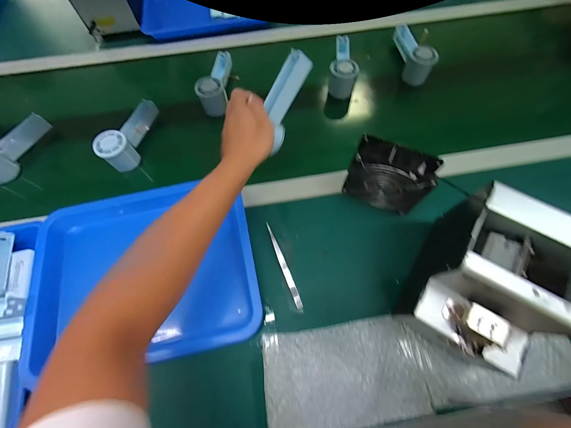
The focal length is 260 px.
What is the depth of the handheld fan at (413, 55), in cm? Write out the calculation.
Edge pixels: (407, 25), (407, 84)
Actual span across the view ~ 13.2 cm
Span in the image = 84 - 25 = 59 px
Depth = focal length * actual span / span in the image = 260 * 13.2 / 59 = 58.2 cm
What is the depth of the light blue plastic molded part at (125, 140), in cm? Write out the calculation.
Edge pixels: (96, 156), (158, 108)
Actual span across the view ~ 15.1 cm
Span in the image = sqrt((158 - 96)**2 + (156 - 108)**2) = 78 px
Depth = focal length * actual span / span in the image = 260 * 15.1 / 78 = 50.3 cm
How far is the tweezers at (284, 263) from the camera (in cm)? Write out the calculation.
Edge pixels: (267, 222), (302, 312)
Actual span across the view ~ 15.4 cm
Span in the image = sqrt((302 - 267)**2 + (312 - 222)**2) = 97 px
Depth = focal length * actual span / span in the image = 260 * 15.4 / 97 = 41.3 cm
